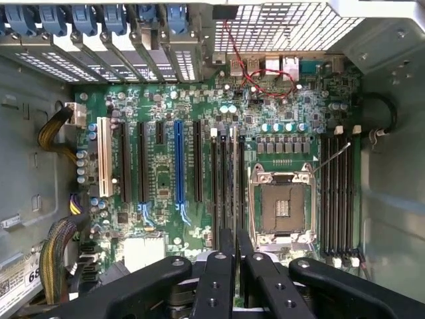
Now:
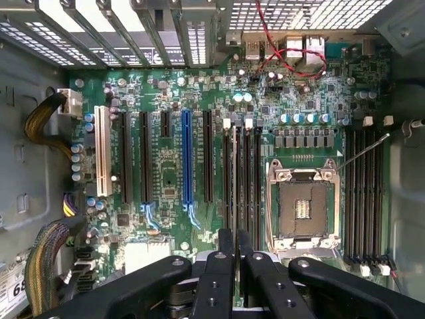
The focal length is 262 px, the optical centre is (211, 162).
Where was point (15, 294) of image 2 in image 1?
[30, 280]
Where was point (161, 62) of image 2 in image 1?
[156, 78]
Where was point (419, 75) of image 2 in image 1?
[381, 90]
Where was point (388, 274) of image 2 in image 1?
[357, 265]
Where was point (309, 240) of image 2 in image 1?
[288, 235]
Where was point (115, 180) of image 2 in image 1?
[116, 182]
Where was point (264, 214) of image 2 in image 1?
[248, 213]
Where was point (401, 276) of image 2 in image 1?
[369, 267]
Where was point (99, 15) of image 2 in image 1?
[102, 47]
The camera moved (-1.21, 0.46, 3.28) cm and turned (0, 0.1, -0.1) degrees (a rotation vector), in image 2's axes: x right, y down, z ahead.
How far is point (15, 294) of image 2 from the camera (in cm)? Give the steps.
In image 1: (30, 280)
Lens distortion: small
Corrected for the turn = (30, 280) rotated by (0, -0.1, 0.1) degrees = (29, 280)
Disparity in x = 29 - 15 = 14 px
Pixels from centre = 29 - 211 = -182 px
Depth = (focal length * move right - pixels from centre * move ahead) / disparity = (262 * (-1.21) - (-182) * 3.28) / 14 = (-317.02 - (-596.96)) / 14 = 279.94 / 14 = 20.0 cm
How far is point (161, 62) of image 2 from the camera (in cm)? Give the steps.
In image 1: (156, 78)
Lens distortion: small
Corrected for the turn = (156, 78) rotated by (0, -0.1, 0.1) degrees = (156, 78)
Disparity in y = 78 - 62 = 16 px
Pixels from centre = 78 - 162 = -84 px
Depth = (focal length * move down - pixels from centre * move ahead) / disparity = (262 * 0.46 - (-84) * 3.28) / 16 = (120.52 - (-275.52)) / 16 = 396.04 / 16 = 24.8 cm
